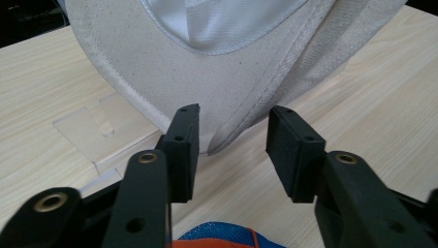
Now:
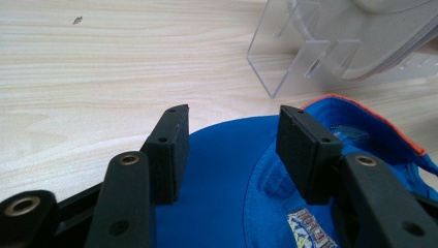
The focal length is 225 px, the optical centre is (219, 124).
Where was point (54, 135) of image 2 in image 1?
out of view
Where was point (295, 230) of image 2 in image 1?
out of view
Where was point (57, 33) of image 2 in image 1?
out of view
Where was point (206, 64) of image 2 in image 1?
hidden
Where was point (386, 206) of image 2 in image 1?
on the gripper
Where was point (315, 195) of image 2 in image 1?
on the gripper
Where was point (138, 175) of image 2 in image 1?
on the gripper
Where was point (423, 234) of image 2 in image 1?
on the gripper
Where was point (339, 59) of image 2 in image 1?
hidden
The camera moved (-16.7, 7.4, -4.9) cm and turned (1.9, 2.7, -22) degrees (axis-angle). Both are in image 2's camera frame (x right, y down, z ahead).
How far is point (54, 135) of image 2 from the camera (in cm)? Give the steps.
Same point in image 1: out of view, so can't triangulate
Depth by eye ≈ 15.6 cm
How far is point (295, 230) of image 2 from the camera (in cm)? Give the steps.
Same point in image 1: out of view, so can't triangulate
Depth by eye ≈ 15.0 cm
